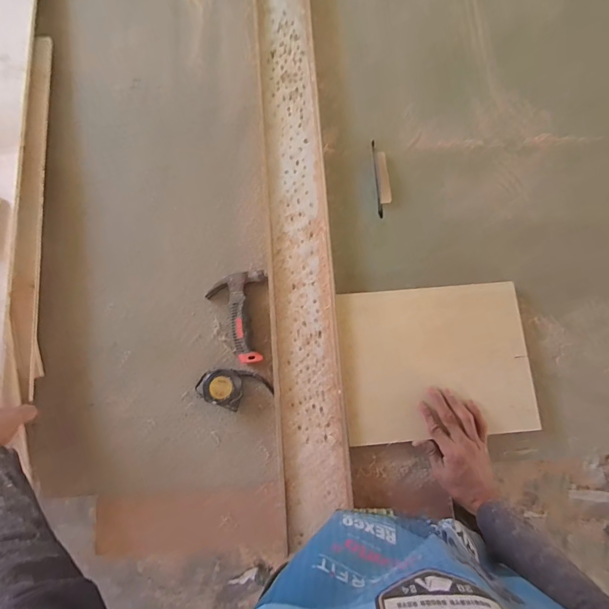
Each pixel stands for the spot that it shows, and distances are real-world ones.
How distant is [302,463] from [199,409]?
0.625 ft

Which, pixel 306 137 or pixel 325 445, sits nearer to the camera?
pixel 325 445

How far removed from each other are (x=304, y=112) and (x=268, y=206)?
0.201 meters

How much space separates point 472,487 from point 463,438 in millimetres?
68

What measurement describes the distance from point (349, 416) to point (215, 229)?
1.337 feet

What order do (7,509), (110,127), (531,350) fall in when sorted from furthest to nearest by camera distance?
1. (110,127)
2. (531,350)
3. (7,509)

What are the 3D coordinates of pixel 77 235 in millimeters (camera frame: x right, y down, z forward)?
(-407, -124, 661)

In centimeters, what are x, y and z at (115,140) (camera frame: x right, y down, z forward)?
(-35.4, -30.7, 69.2)

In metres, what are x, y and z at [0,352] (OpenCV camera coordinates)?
(-0.471, 0.075, 0.571)

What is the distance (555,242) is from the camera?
67.1cm

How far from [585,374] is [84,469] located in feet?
2.754

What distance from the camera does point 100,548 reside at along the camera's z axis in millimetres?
562

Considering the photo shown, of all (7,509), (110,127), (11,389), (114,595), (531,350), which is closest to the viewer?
(7,509)

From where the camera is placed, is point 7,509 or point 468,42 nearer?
point 7,509

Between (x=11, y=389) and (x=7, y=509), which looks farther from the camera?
(x=11, y=389)

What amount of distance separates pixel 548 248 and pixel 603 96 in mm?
695

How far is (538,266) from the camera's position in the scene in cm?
66.6

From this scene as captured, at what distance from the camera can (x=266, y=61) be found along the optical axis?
712mm

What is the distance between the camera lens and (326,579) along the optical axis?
363mm

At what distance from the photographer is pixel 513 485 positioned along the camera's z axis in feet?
4.152

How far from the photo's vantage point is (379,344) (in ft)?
2.062

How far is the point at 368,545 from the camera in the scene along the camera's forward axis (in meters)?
0.425

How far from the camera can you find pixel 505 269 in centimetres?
66.8
